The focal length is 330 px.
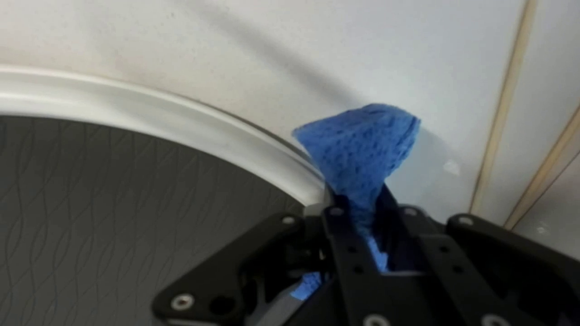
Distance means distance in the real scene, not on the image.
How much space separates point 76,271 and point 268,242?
0.14 meters

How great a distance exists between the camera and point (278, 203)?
0.19m

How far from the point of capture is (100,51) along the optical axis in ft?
0.52

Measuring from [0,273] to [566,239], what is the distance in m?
0.41

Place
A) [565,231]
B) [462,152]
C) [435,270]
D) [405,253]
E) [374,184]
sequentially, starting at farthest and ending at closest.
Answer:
1. [565,231]
2. [462,152]
3. [374,184]
4. [405,253]
5. [435,270]

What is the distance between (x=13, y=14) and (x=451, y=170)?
26.2 cm

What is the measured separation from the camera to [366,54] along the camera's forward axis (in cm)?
18.7

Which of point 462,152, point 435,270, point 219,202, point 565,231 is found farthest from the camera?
point 565,231

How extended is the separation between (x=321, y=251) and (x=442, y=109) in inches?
5.64

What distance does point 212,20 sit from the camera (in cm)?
16.3

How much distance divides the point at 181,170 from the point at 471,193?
209 mm

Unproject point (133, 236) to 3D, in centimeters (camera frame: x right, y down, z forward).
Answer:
(-8.6, 4.0, 18.1)

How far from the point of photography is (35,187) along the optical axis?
158mm

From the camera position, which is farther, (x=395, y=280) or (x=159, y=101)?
(x=159, y=101)

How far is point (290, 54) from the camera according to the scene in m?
0.18

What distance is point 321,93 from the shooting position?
0.19 meters

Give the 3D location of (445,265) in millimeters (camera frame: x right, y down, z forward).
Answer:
(42, 28, 90)

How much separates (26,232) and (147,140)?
0.08 metres

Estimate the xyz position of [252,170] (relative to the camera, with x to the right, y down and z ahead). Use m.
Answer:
(-0.021, 0.003, 0.175)

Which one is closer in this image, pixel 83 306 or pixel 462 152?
pixel 83 306

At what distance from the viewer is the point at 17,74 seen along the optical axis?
0.14m

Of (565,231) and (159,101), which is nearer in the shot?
(159,101)

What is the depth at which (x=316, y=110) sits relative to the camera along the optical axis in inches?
7.68
